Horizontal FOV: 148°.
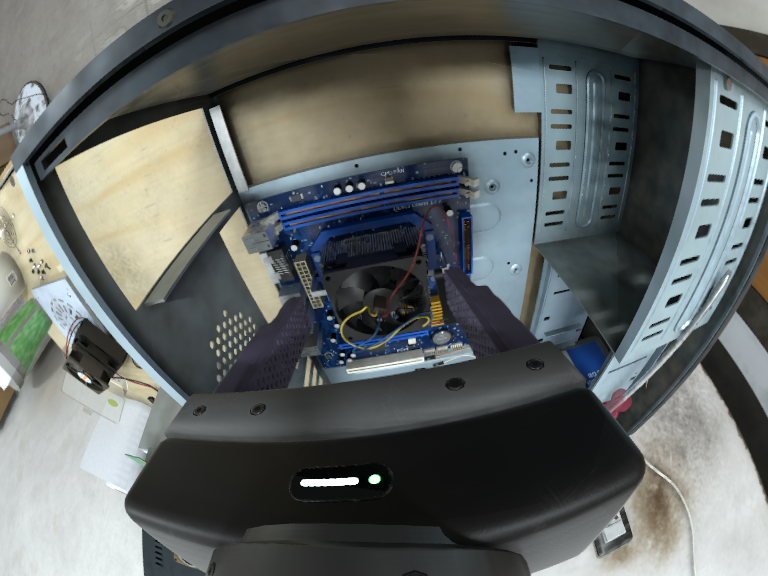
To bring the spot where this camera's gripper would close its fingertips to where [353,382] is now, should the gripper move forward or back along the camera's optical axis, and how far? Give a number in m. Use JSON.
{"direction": "back", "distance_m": 0.111}

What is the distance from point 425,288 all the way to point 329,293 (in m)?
0.067

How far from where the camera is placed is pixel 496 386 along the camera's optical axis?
62 millimetres

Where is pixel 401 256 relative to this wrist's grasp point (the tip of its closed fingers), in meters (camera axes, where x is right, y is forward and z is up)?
(0.018, 0.019, 0.029)

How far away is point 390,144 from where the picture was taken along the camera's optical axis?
212 millimetres

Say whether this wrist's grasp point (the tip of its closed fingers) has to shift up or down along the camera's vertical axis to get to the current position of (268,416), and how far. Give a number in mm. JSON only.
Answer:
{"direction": "down", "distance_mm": 24}

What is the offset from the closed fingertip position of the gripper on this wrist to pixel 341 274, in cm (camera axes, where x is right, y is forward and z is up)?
(-2.2, 1.0, 1.7)

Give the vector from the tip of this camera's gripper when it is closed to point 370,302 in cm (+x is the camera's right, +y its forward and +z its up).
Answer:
(-0.4, 2.8, -0.3)

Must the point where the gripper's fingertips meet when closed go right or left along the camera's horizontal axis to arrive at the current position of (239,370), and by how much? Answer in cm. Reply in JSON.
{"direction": "left", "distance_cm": 5.3}

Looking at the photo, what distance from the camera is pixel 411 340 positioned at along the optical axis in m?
0.319

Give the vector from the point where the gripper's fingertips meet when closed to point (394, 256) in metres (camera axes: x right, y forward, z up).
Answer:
(0.012, 0.010, 0.028)

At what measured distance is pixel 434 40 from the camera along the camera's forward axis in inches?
6.25

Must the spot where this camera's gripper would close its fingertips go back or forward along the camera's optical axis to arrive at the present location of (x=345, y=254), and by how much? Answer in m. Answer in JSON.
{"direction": "forward", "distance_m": 0.021}

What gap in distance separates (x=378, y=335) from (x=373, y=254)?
69mm

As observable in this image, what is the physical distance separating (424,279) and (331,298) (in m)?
0.066

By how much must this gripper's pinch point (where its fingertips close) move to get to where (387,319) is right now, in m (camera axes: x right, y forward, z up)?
(0.008, 0.049, -0.017)

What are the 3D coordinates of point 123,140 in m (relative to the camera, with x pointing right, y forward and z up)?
(-0.235, 0.172, 0.133)

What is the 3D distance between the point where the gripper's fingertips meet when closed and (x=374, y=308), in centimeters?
1.6

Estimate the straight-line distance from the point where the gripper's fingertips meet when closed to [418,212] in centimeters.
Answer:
8.7

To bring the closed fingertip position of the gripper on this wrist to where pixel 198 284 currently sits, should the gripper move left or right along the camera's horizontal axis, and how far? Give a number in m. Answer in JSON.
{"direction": "left", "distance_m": 0.102}
